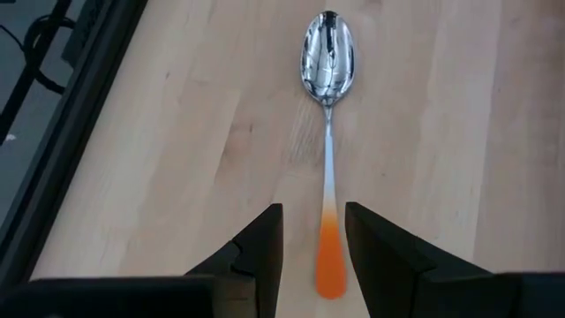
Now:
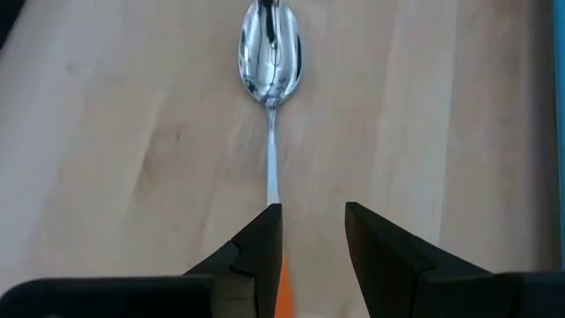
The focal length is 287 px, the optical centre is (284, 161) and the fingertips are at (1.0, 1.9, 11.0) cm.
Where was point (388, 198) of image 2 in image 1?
[428, 187]
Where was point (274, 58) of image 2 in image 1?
[331, 65]
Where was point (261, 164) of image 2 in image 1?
[319, 153]
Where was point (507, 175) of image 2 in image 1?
[546, 169]
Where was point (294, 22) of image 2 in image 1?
[349, 36]
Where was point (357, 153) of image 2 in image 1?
[402, 145]
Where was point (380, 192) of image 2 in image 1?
[421, 181]
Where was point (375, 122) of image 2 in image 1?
[419, 117]
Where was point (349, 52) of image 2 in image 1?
[397, 55]
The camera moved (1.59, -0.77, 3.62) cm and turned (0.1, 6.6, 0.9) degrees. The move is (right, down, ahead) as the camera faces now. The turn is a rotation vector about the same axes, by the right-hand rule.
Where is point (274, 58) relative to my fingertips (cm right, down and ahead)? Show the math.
Match in image 1: (331, 65)
Lens distortion: small
Corrected for the turn = (331, 65) rotated by (-0.1, -6.6, -0.9) degrees = (296, 66)
Parallax in x = 296 - 274 = 22 px
Pixels from centre = 296 - 284 = 12 px
Depth = (focal length * move right - pixels from centre * move ahead) / parallax = (287 * 1.59 - 12 * 3.62) / 22 = (456.33 - 43.44) / 22 = 412.89 / 22 = 18.8 cm
Right of the camera = (x - centre x) * depth / focal length = (274 - 284) * 18.8 / 287 = -0.7 cm
Down from the camera = (y - centre y) * depth / focal length = (58 - 161) * 18.8 / 287 = -6.7 cm
From the fingertips = (right, down, depth) - fingertips = (-0.7, -6.7, 18.8) - (1.0, 1.9, 11.0) = (-1.7, -8.6, 7.8) cm
Between the fingers? no
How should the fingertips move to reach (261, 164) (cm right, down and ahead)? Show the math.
Match in image 1: (319, 153)
Lens distortion: small
Corrected for the turn = (319, 153) rotated by (-0.1, -6.6, -0.9) degrees = (286, 153)
Parallax in x = 286 - 261 = 25 px
Pixels from centre = 286 - 284 = 2 px
Depth = (focal length * move right - pixels from centre * move ahead) / parallax = (287 * 1.59 - 2 * 3.62) / 25 = (456.33 - 7.24) / 25 = 449.09 / 25 = 18.0 cm
Right of the camera = (x - centre x) * depth / focal length = (261 - 284) * 18.0 / 287 = -1.4 cm
Down from the camera = (y - centre y) * depth / focal length = (164 - 161) * 18.0 / 287 = 0.2 cm
From the fingertips = (right, down, depth) - fingertips = (-1.4, 0.2, 18.0) - (1.0, 1.9, 11.0) = (-2.4, -1.7, 7.0) cm
Between the fingers? no
